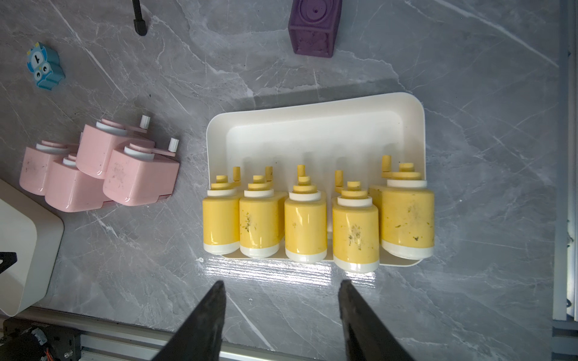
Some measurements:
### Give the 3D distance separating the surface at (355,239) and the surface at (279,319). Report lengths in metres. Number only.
0.200

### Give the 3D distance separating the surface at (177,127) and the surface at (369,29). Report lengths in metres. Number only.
0.319

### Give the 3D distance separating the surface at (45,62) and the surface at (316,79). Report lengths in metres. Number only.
0.498

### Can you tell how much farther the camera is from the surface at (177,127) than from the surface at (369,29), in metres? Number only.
0.066

